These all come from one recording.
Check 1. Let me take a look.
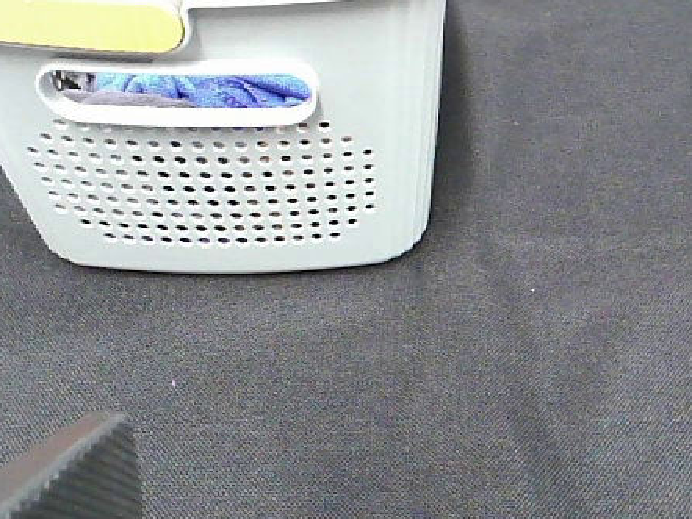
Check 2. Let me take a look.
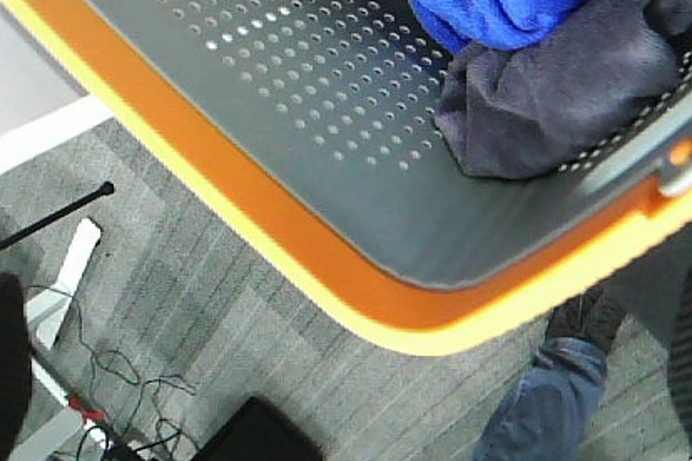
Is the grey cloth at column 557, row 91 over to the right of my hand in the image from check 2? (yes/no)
yes
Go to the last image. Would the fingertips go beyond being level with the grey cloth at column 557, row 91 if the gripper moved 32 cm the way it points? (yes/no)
yes
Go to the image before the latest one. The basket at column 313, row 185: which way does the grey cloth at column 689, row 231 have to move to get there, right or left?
left
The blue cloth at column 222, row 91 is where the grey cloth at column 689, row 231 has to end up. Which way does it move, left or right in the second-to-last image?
left
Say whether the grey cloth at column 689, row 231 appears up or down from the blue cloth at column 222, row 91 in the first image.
down
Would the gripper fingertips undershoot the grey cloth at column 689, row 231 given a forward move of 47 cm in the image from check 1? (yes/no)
no
